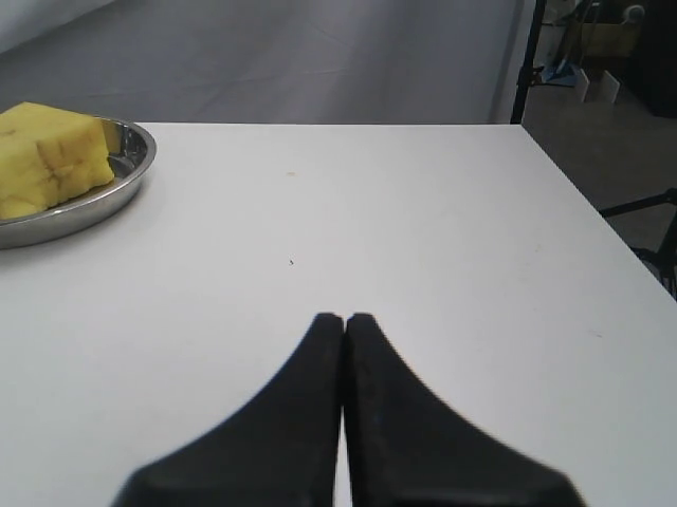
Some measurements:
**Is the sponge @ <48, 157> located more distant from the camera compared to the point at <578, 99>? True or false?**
False

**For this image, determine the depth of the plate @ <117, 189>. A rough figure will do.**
449 mm

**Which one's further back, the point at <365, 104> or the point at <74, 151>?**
The point at <365, 104>

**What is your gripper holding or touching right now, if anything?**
Nothing that you can see.

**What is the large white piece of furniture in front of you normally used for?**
It is a table, normally used for putting things on or working at.

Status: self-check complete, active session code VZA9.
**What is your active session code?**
Your active session code is VZA9.

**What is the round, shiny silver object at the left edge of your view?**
It is a shallow metal dish with something yellow in it.

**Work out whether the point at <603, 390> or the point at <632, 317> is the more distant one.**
The point at <632, 317>

